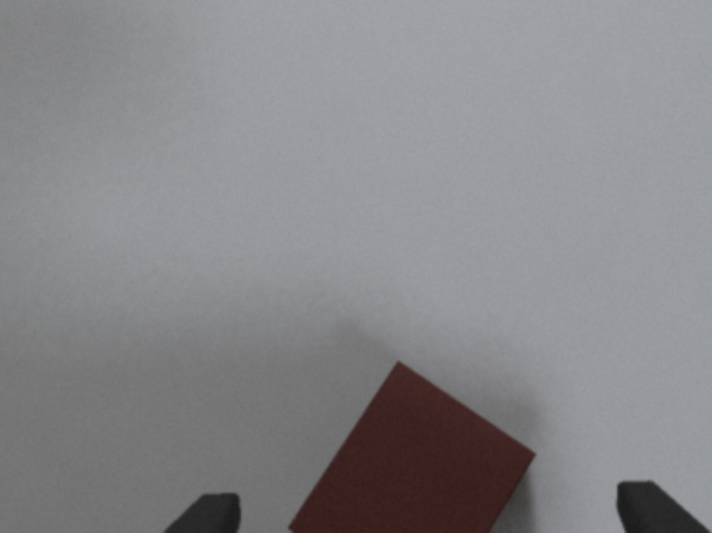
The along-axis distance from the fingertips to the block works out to 6 mm.
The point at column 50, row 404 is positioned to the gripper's left.
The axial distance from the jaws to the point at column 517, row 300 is 49 mm.
